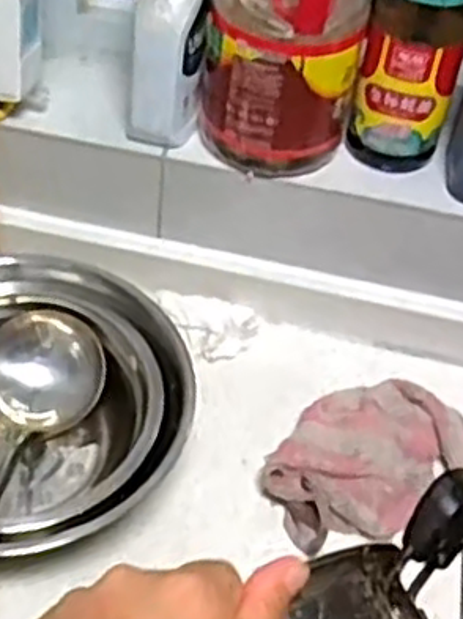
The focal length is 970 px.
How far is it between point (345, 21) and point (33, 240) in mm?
317

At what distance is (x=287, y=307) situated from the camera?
819 mm

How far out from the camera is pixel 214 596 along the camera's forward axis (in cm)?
34.0

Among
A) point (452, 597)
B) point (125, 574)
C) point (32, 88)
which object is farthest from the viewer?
point (32, 88)

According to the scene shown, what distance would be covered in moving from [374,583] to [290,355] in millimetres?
376

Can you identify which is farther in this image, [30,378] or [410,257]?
[410,257]

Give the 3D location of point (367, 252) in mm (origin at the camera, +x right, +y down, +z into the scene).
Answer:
(112, -47, 805)

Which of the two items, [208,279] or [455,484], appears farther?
[208,279]

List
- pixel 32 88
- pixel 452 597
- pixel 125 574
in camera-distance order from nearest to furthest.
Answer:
1. pixel 125 574
2. pixel 452 597
3. pixel 32 88

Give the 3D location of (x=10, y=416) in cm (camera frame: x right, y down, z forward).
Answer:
(-16.3, 7.9, 71.0)

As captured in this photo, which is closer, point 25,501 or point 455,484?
point 455,484

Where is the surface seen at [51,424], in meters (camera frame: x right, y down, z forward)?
(-0.133, 0.085, 0.710)

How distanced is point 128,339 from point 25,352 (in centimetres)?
8.0

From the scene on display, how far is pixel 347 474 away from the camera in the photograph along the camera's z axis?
68.5 cm

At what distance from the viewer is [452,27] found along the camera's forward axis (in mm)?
707

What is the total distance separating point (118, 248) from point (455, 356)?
11.41 inches

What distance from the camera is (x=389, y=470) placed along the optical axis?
0.690 metres

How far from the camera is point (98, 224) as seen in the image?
0.785m

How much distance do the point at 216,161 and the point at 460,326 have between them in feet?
0.777

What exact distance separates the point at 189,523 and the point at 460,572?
18.5 centimetres

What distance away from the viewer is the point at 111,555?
2.138ft

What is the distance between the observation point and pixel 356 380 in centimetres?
77.8

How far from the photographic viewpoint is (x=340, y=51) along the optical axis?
2.207 feet
